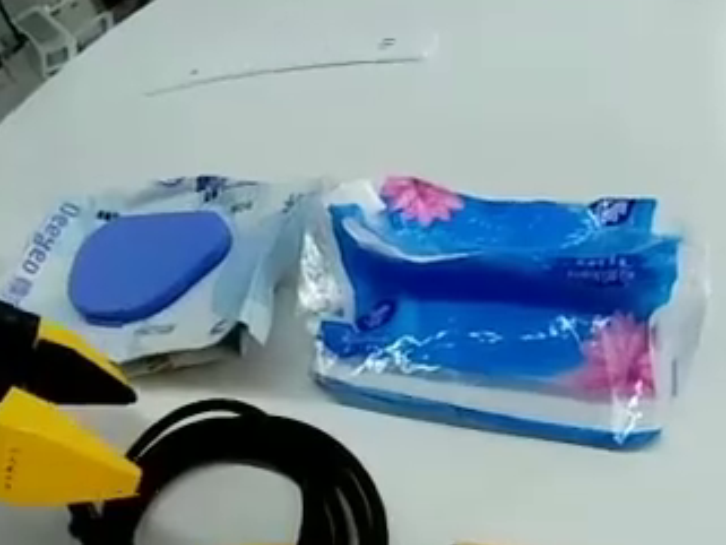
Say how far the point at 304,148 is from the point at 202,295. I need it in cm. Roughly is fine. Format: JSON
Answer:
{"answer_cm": 12}
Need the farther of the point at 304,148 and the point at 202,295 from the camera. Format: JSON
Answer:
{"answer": "point at 304,148"}
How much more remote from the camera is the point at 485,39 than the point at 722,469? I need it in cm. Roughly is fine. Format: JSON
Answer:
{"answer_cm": 24}
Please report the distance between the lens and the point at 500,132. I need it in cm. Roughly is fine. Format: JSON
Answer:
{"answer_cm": 26}
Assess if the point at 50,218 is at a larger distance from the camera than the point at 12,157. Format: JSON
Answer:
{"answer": false}
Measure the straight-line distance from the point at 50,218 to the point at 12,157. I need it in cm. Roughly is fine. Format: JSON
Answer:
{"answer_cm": 33}
